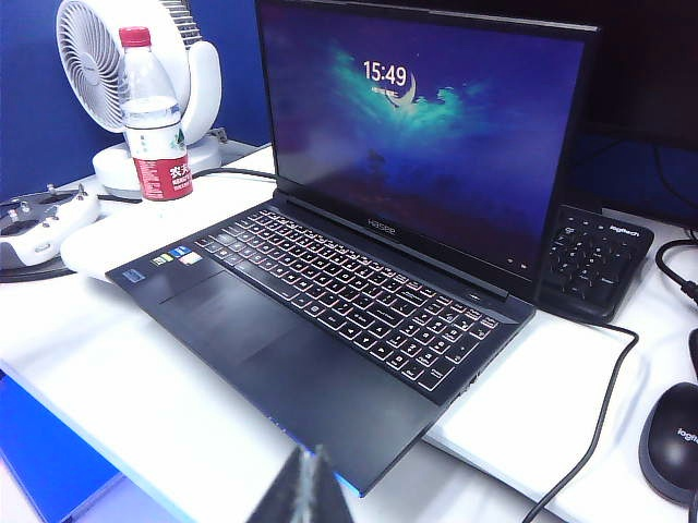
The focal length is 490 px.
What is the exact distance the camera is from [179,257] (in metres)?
0.54

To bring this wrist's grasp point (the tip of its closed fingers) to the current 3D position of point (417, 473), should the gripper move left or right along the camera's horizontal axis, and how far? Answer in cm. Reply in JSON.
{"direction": "right", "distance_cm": 5.5}

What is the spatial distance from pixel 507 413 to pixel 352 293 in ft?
0.58

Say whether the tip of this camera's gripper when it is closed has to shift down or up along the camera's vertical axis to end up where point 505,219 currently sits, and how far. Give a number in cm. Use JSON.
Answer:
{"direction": "up", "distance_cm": 7.2}

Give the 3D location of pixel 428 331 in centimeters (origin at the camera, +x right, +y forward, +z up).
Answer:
(6.3, 43.1, -6.3)

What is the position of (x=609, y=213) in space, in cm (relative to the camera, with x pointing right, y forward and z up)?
(33.0, 64.9, 6.1)

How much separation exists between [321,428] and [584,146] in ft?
1.67

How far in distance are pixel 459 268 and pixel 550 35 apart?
221 millimetres

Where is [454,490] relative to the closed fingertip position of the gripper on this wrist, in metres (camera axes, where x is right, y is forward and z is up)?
(0.079, 0.259, -0.128)

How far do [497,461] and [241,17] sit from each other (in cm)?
87.7

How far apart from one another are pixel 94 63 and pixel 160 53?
4.46 inches

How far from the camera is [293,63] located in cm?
53.1

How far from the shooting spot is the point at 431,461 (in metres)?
0.38

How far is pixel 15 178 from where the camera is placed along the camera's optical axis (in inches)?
31.70

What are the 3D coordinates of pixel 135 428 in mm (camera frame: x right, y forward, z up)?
(-183, 415, -141)

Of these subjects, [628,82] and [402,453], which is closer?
[402,453]

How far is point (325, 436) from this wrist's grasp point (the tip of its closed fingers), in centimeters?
26.2

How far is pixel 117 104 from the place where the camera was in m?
0.78

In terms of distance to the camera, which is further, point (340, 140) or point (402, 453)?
point (340, 140)

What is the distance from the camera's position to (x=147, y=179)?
599 mm

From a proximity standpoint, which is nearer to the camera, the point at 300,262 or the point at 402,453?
the point at 402,453

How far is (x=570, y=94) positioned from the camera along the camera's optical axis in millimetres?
354

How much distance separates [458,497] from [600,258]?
0.954 ft

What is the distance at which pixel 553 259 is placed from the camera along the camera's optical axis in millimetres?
515

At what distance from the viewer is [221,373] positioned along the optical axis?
1.300 ft
